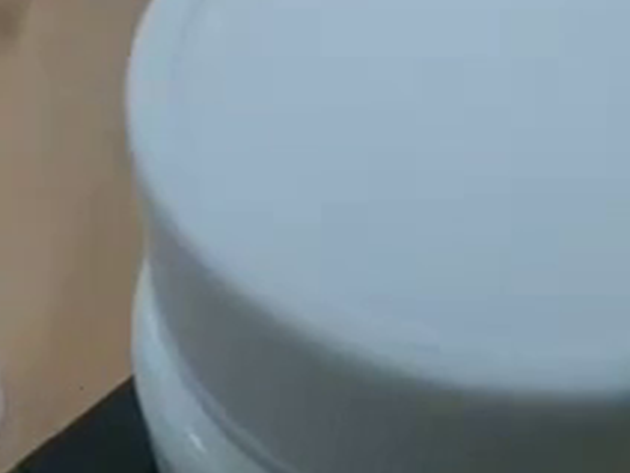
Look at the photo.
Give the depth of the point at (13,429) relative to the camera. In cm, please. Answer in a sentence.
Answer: Looking through the camera, the point at (13,429) is about 29.1 centimeters away.
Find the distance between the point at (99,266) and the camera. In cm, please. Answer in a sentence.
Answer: The point at (99,266) appears at a camera distance of 33.1 centimeters.
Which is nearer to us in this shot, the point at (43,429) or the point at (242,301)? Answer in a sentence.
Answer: Measured from the camera, the closer of the point at (43,429) and the point at (242,301) is the point at (242,301).
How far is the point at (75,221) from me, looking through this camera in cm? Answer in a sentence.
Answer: The camera sees the point at (75,221) at a depth of 34.3 centimeters.
